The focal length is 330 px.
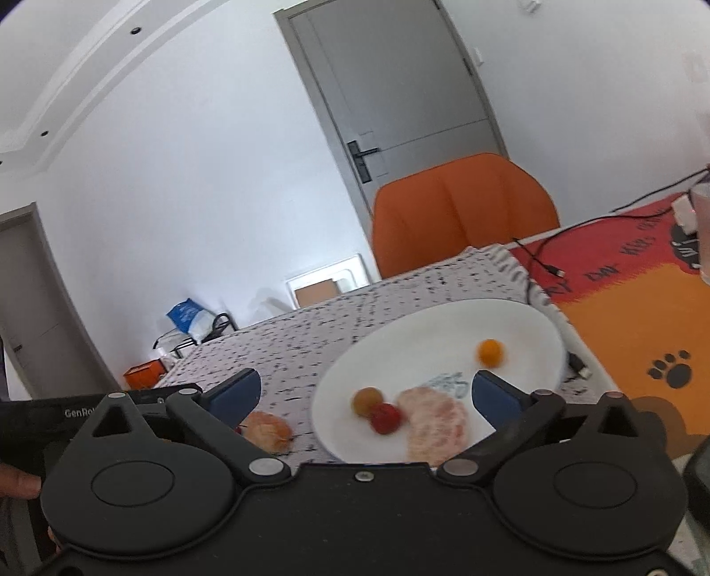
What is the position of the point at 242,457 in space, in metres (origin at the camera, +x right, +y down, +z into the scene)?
(-0.025, 0.034, 0.058)

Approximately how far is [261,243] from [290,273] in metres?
0.25

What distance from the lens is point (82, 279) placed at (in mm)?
2036

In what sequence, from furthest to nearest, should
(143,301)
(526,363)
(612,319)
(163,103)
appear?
(143,301) → (163,103) → (612,319) → (526,363)

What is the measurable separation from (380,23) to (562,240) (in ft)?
5.38

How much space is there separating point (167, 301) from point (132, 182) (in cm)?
88.5

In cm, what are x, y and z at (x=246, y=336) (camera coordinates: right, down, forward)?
(-22.6, 8.4, 60.6)

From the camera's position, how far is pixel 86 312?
6.925 feet

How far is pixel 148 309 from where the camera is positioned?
6.812 ft

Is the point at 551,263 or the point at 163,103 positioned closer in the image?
the point at 551,263

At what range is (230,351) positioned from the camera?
22.09 inches

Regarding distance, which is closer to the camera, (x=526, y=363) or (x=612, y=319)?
(x=526, y=363)

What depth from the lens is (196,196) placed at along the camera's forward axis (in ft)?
5.82

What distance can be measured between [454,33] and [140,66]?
6.601 feet

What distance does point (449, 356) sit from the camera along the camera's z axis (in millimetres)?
299

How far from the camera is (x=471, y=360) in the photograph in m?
0.28

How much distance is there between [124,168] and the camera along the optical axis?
5.626 ft

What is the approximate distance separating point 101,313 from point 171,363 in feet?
3.09

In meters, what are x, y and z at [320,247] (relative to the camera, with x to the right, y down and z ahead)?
(-0.247, -0.254, 1.826)

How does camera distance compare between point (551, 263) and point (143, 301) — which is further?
point (143, 301)

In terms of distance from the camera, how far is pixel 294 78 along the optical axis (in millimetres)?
1492

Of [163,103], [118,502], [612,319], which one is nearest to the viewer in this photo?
[118,502]

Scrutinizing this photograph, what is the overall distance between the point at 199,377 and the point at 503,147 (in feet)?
5.62
